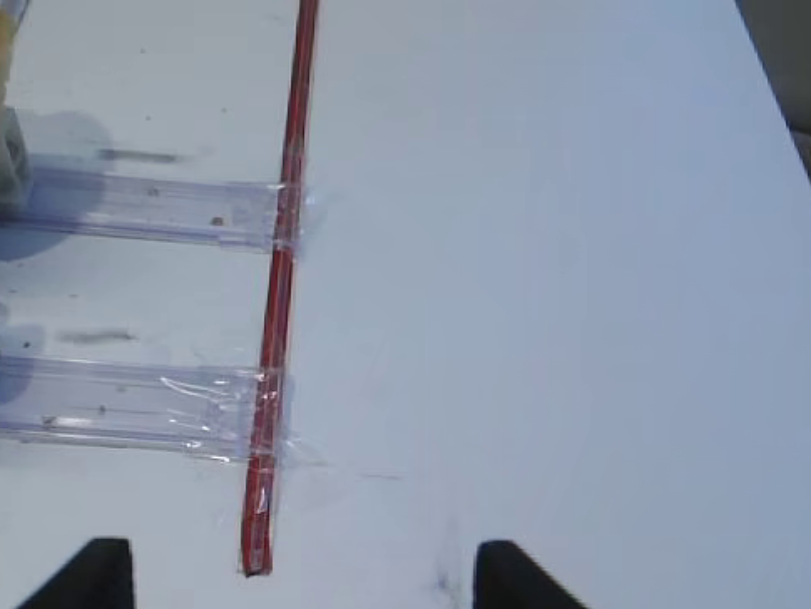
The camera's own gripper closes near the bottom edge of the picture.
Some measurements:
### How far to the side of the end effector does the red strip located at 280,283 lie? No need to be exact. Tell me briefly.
0.01 m to the left, roughly.

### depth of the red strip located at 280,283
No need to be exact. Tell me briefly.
0.37 m or so.

